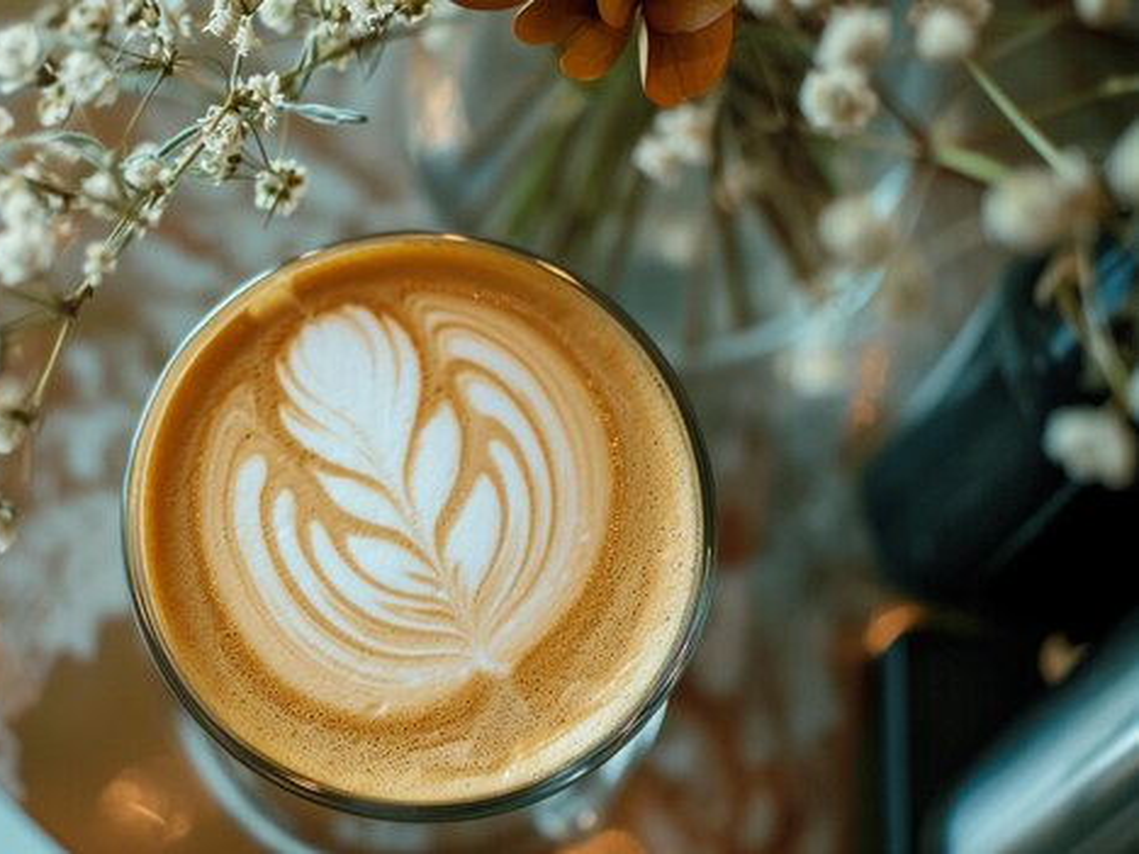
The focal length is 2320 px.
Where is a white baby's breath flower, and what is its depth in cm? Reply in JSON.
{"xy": [1040, 205], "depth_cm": 27.0}
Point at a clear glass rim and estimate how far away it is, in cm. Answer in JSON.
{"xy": [449, 806], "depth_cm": 34.7}
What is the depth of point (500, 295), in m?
0.377
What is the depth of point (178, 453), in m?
0.368
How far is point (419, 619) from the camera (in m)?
0.360
